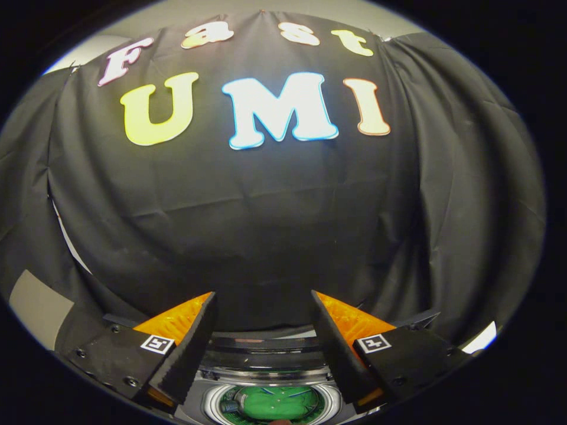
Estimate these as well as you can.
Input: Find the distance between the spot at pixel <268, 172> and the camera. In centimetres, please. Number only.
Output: 59.5
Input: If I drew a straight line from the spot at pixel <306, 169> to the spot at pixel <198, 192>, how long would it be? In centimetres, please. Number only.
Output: 36.7
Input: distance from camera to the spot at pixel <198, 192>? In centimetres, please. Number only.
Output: 58.2
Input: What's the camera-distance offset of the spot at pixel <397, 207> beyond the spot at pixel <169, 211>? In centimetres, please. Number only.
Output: 13.9
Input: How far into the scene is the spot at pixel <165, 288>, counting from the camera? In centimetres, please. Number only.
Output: 68.2
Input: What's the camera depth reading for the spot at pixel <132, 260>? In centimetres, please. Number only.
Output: 60.4
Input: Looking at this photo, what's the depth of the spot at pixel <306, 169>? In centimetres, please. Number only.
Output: 60.7
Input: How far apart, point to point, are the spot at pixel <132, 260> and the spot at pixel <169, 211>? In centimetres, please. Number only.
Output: 35.5
